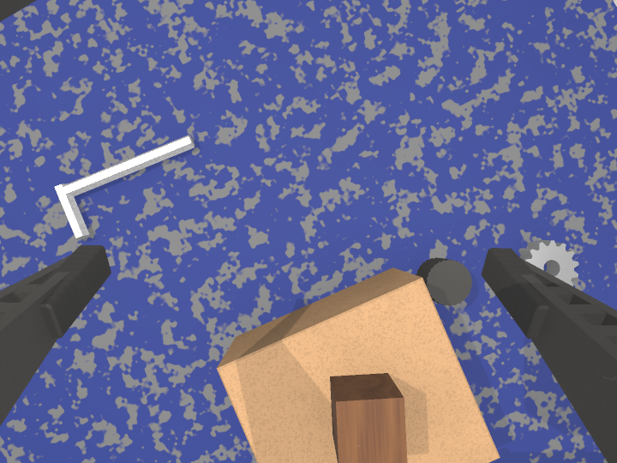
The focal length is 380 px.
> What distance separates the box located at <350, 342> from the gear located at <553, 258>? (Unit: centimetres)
12.6 centimetres
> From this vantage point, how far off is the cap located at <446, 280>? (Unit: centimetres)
19.5 centimetres
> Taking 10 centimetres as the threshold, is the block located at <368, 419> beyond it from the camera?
Yes
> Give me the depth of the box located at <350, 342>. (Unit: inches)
6.3 inches
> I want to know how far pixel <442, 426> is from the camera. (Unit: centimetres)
16.0 centimetres
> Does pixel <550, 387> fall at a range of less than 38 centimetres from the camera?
Yes
